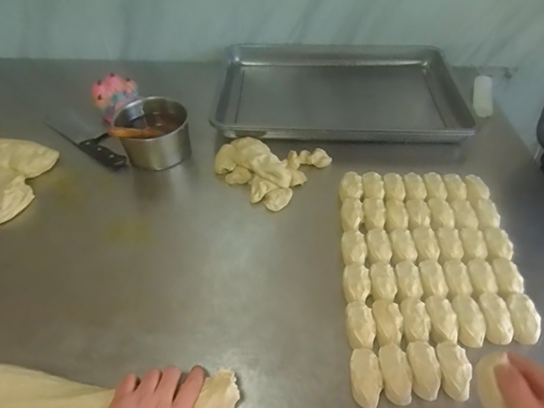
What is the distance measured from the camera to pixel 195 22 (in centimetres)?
117.3

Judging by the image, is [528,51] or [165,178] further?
[528,51]

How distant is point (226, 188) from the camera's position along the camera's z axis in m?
0.85

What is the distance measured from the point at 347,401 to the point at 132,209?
59.8cm

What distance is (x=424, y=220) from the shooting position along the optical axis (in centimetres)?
71.5

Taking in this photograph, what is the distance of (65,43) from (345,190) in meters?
1.06

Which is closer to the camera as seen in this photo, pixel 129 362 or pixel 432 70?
pixel 129 362

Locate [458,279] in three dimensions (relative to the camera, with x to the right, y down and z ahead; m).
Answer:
(0.294, 0.120, 0.620)

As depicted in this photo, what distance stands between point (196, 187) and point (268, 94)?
20.09 inches

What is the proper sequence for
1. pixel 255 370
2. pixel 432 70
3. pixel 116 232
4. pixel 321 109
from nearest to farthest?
pixel 255 370, pixel 116 232, pixel 432 70, pixel 321 109

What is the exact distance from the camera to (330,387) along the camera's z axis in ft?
1.83

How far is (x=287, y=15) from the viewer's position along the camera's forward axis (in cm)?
111.7

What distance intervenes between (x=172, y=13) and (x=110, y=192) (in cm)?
57.5

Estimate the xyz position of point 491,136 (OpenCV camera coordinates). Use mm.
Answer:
(557, -171, 995)

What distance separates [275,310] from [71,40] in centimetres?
110.1

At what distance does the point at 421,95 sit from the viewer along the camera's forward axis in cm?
131.0

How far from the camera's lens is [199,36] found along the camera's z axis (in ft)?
3.96

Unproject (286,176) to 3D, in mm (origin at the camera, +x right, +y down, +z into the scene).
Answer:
(30, -54, 795)

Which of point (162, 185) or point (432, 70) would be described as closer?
point (162, 185)

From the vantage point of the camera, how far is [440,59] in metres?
1.09

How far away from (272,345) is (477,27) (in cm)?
103.3

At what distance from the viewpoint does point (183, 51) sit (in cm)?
124.9

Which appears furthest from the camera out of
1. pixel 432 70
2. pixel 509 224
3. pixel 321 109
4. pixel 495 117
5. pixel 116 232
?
pixel 321 109
